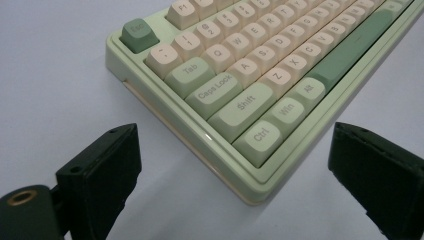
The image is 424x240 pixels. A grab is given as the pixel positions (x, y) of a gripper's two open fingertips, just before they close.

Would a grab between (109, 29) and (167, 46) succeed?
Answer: No

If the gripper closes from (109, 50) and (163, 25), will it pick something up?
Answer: Yes

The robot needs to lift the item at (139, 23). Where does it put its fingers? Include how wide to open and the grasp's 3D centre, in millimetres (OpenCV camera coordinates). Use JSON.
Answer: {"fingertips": [[112, 47], [162, 28]], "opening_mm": 37, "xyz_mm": [-49, -55, 144]}

